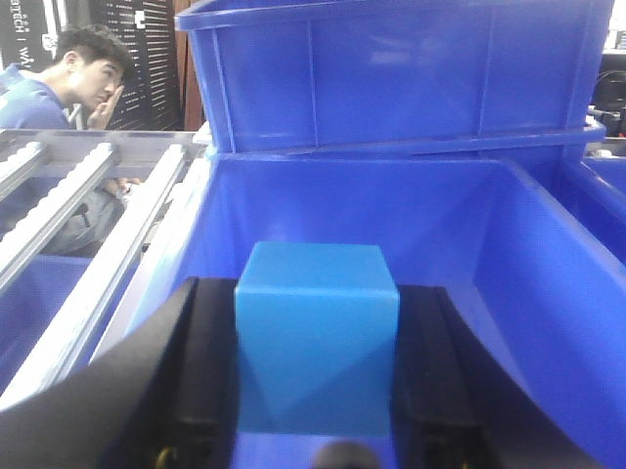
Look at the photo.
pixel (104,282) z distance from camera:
639 millimeters
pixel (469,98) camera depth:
558 millimeters
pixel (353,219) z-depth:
604 millimeters
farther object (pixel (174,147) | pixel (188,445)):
pixel (174,147)
